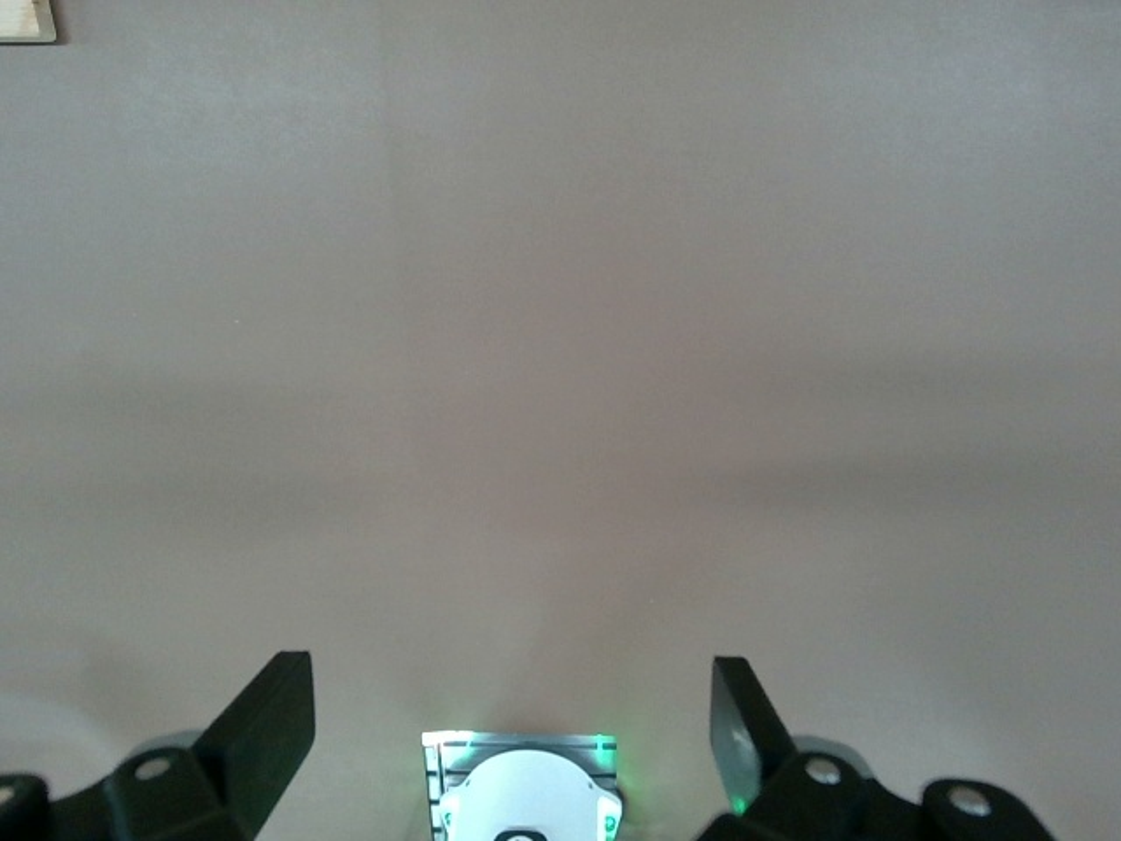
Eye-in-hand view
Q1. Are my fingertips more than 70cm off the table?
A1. nope

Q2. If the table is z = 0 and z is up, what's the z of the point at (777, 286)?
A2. 0.0cm

